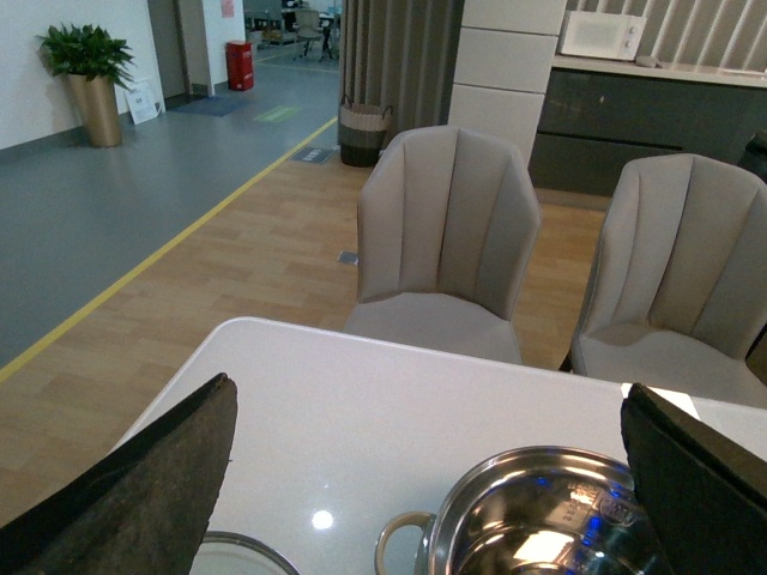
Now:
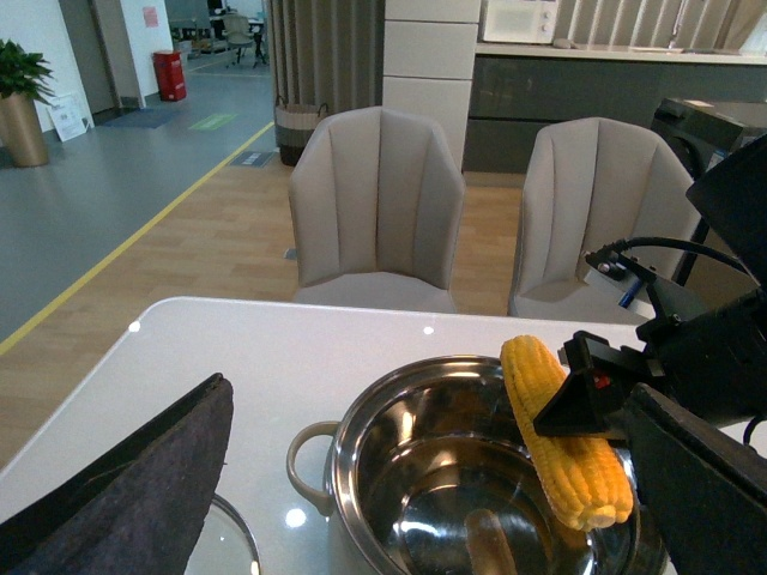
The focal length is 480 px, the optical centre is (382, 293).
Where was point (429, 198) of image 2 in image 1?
[500, 225]
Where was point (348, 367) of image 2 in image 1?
[418, 416]
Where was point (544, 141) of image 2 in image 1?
[631, 177]
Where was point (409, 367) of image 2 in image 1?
[503, 455]
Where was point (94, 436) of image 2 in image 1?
hidden
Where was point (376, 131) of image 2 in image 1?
[452, 152]
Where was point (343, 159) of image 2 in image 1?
[415, 177]
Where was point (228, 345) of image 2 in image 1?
[296, 377]
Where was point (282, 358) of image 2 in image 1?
[350, 398]
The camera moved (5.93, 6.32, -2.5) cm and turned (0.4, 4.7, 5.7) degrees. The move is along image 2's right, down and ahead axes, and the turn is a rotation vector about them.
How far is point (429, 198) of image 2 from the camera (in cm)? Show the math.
Same point in image 1: (500, 225)
Lens distortion: small
With the camera's turn undone = (500, 225) rotated by (-0.4, -4.7, -5.7) degrees = (452, 220)
Disparity in x = 452 − 429 = 23 px
Pixels from centre = 452 − 382 = 70 px
Depth = (focal length × move right − pixels from centre × move ahead) ÷ disparity = (480 × 5.93 − 70 × (-2.5)) ÷ 23 = (2846.4 − (-175)) ÷ 23 = 3021.4 ÷ 23 = 131.4 cm
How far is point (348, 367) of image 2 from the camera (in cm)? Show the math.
Same point in image 1: (418, 416)
Lens distortion: small
With the camera's turn undone = (418, 416) rotated by (-0.4, -4.7, -5.7) degrees = (391, 417)
Disparity in y = 417 − 367 = 50 px
Pixels from centre = 417 − 293 = 124 px
Depth = (focal length × move down − pixels from centre × move ahead) ÷ disparity = (480 × 6.32 − 124 × (-2.5)) ÷ 50 = (3033.6 − (-310)) ÷ 50 = 3343.6 ÷ 50 = 66.9 cm
